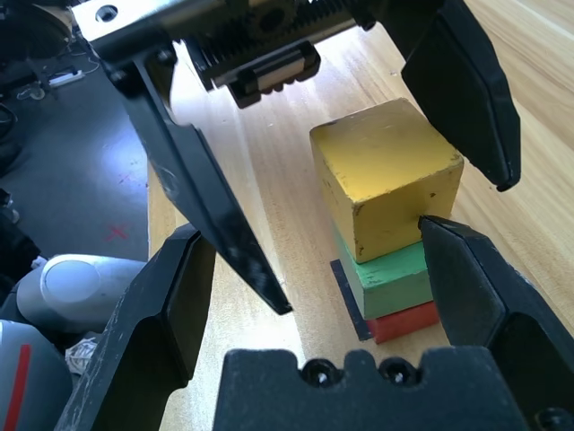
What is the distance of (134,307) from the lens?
84 mm

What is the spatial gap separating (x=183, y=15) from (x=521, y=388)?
117mm

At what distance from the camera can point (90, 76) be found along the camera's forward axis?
224.4cm

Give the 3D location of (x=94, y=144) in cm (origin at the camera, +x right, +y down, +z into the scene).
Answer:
(-95.9, -36.0, 178.1)

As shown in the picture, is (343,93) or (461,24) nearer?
(461,24)

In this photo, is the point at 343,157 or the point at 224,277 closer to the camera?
the point at 343,157

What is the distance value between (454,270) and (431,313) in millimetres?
99

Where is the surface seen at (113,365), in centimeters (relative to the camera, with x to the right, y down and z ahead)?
(-3.4, 3.1, 7.1)

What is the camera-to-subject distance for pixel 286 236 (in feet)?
0.835

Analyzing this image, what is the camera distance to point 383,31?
39.8 centimetres

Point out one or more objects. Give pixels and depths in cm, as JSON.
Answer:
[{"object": "matte yellow cube", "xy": [387, 174], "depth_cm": 11.6}]

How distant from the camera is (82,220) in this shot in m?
1.463

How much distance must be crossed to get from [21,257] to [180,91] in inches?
46.84

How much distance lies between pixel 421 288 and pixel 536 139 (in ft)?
0.646

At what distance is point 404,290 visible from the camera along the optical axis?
0.148 meters

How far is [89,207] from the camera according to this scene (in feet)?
4.928

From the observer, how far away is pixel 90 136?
71.97 inches
